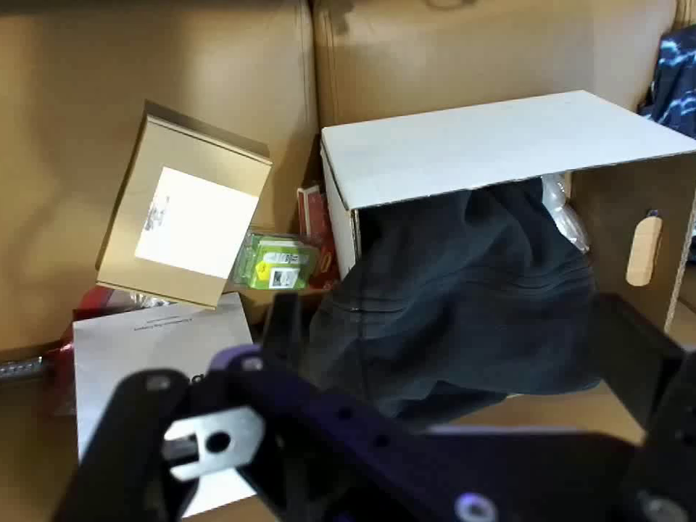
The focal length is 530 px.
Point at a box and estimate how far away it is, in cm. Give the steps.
Position in the image: (194, 178)
Endpoints: (156, 295), (209, 137)
Size in pixels = √((209 − 156)² + (295 − 137)²) = 167 px
Physical size ≈ 23.2 cm
Distance from the camera = focal length × physical size ÷ size in pixels = 530 × 23.2 ÷ 167 = 73.6 cm
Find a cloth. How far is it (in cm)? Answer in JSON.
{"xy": [449, 325], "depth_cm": 62.3}
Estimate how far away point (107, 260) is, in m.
0.700
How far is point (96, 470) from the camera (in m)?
0.085
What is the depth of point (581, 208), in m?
0.831
